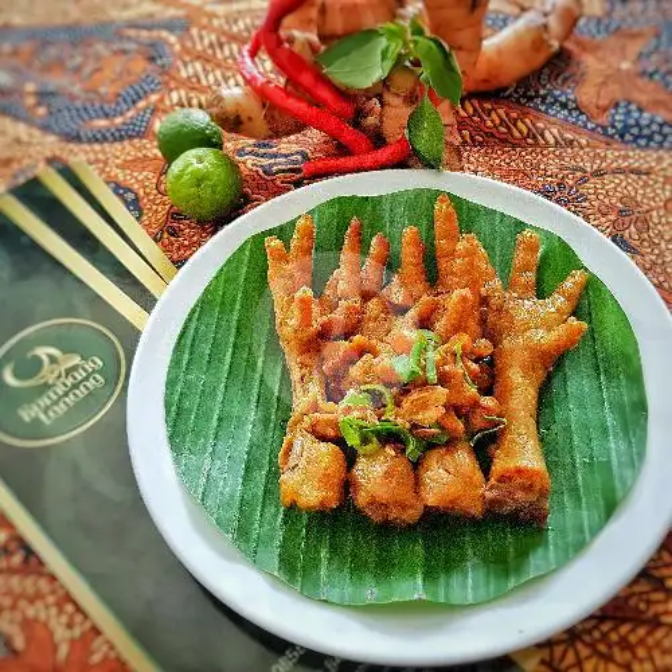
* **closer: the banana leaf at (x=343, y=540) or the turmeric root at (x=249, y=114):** banana leaf
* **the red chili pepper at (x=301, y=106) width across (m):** 0.01
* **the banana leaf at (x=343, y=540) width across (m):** 0.19
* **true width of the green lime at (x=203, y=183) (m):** 0.04
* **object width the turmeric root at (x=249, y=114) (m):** 0.02
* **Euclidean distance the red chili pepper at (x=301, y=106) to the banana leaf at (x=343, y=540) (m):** 0.24
